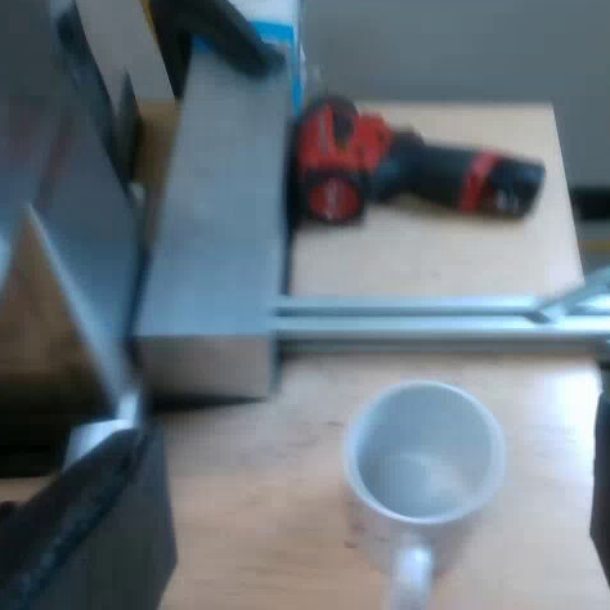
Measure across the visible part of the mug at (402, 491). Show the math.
Real size ≈ 10.1 cm
Endpoints: (367, 549), (464, 391)
Size in the image = sqrt((464 - 367)^2 + (549 - 391)^2) = 185 px
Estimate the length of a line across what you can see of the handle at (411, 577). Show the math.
Real size ≈ 1.8 cm
Endpoints: (393, 575), (430, 581)
Size in the image = sqrt((430 - 393)^2 + (581 - 575)^2) = 37 px
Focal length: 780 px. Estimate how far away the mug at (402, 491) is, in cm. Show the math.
Depth = focal length * real size / size in the image = 780 * 10.1 / 185 = 42.6 cm
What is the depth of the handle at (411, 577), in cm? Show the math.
Depth = focal length * real size / size in the image = 780 * 1.8 / 37 = 37.9 cm
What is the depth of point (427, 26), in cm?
119.7
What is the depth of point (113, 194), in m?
0.459
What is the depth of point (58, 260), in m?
0.369
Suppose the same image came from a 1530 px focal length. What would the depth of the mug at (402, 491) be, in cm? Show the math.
Depth = focal length * real size / size in the image = 1530 * 10.1 / 185 = 83.5 cm
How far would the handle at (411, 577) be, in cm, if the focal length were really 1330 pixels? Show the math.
Depth = focal length * real size / size in the image = 1330 * 1.8 / 37 = 64.7 cm
